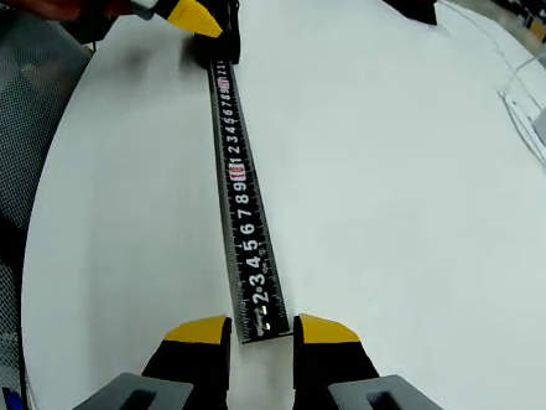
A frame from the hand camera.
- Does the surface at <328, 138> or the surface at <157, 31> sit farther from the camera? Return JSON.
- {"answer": "surface at <157, 31>"}
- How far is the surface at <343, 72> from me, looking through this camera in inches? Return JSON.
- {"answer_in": 9.0}
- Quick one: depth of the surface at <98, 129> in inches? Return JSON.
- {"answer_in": 7.7}
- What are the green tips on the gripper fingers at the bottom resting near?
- The tips are yellow, not green; they're near the tape's end.
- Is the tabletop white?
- Yes, it is white.
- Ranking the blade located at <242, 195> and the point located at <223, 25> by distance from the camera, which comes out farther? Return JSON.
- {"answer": "point located at <223, 25>"}
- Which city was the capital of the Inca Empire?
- Cusco
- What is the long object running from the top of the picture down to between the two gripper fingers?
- It is an extended measuring tape.
